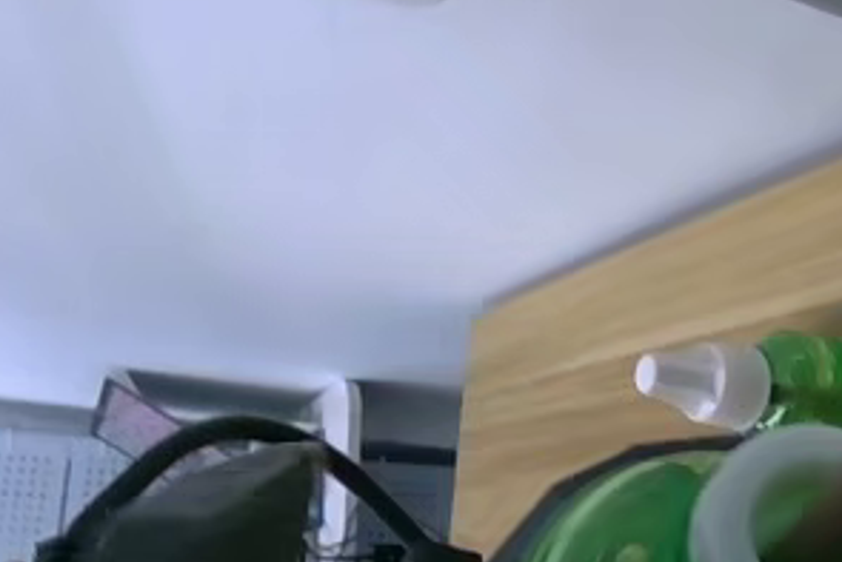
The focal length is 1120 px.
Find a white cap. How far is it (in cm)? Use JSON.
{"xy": [717, 386], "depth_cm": 36.0}
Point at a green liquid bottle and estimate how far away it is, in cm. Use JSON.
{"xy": [786, 380], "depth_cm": 36.3}
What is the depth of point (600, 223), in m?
0.549
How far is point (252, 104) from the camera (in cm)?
43.8
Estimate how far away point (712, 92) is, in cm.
39.2
